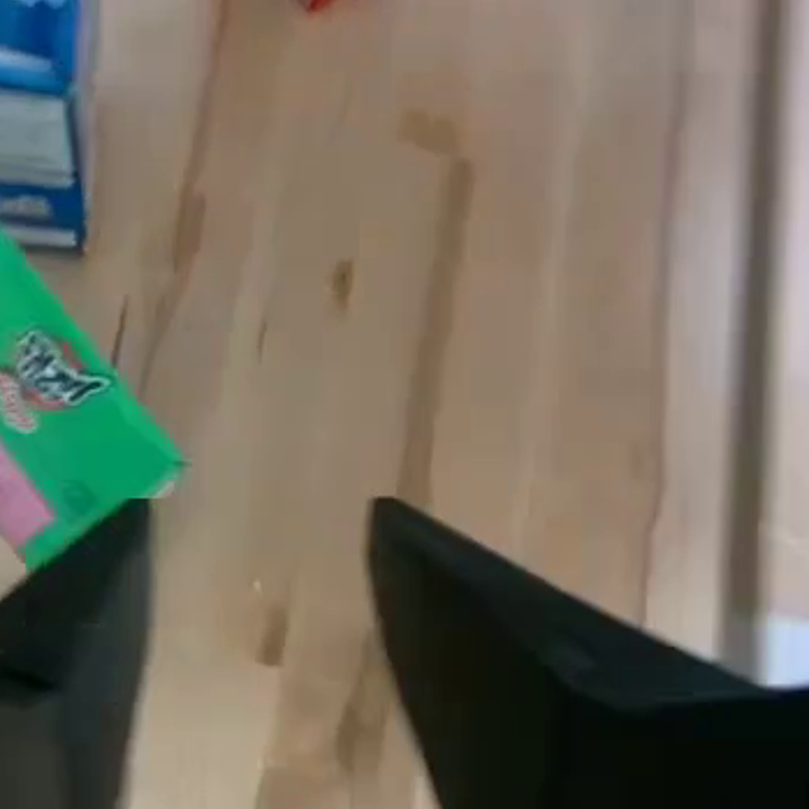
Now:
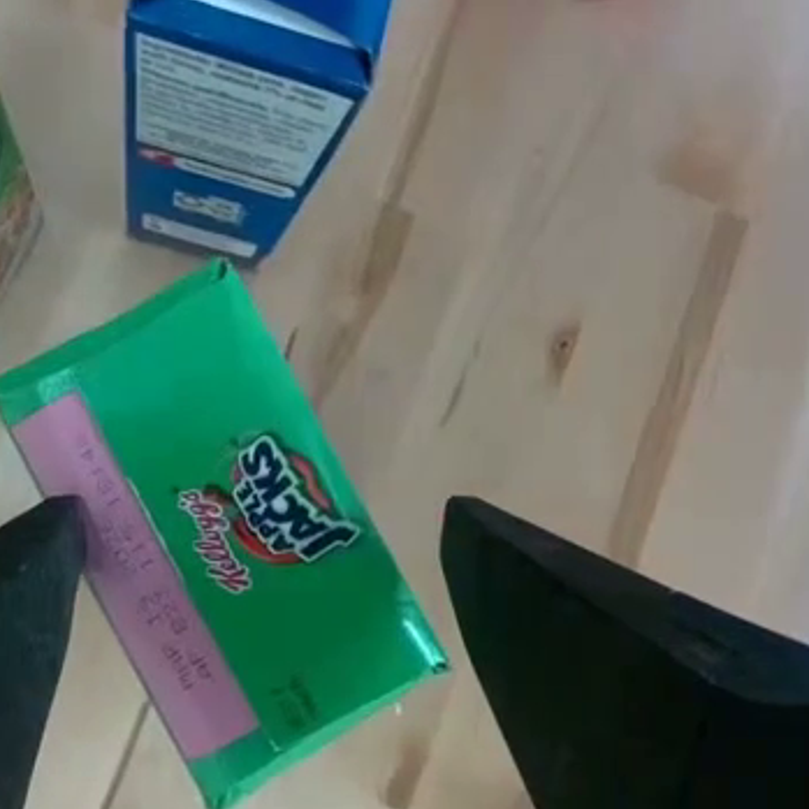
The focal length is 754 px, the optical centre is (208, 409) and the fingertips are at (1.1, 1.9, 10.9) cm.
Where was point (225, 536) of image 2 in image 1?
[16, 397]
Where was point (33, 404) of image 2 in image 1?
out of view
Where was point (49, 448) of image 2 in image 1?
out of view
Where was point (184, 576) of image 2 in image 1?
out of view
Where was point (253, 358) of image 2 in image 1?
[21, 283]
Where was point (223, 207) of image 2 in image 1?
[33, 202]
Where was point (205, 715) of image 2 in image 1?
[19, 516]
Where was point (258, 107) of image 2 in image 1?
[14, 118]
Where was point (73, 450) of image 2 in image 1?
out of view
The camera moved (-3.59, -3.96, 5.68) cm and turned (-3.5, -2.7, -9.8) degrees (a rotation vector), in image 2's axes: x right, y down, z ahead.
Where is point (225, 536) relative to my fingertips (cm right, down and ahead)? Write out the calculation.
Same point in image 1: (16, 397)
Lens distortion: small
Corrected for the turn = (16, 397) rotated by (3.5, 2.7, 9.8) degrees = (61, 322)
Shift in y = 322 - 536 = -214 px
Pixels from centre = 322 - 409 = -87 px
Depth = (focal length · move down - pixels from centre · move ahead) / shift = (754 · (-3.96) - (-87) · 5.68) / (-214) = (-2985.84 - (-494.16)) / (-214) = -2491.68 / (-214) = 11.6 cm
Right of the camera = (x - centre x) · depth / focal length = (225 - 208) · 11.6 / 754 = 0.3 cm
Down from the camera = (y - centre y) · depth / focal length = (536 - 409) · 11.6 / 754 = 2.0 cm
From the fingertips = (right, down, depth) - fingertips = (0.3, 2.0, 11.6) - (1.1, 1.9, 10.9) = (-0.8, 0.1, 0.7) cm
If I closed now, would that point be between the fingertips? maybe
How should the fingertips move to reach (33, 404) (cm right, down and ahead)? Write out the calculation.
Same point in image 1: out of view, so can't triangulate
Depth ≈ 11.1 cm
Right of the camera = (x - centre x) · depth / focal length = (33 - 208) · 11.1 / 754 = -2.6 cm
Down from the camera = (y - centre y) · depth / focal length = (404 - 409) · 11.1 / 754 = -0.1 cm
From the fingertips = (right, down, depth) - fingertips = (-2.6, -0.1, 11.1) - (1.1, 1.9, 10.9) = (-3.7, -2.0, 0.2) cm
If I closed now, would that point be between the fingertips? maybe
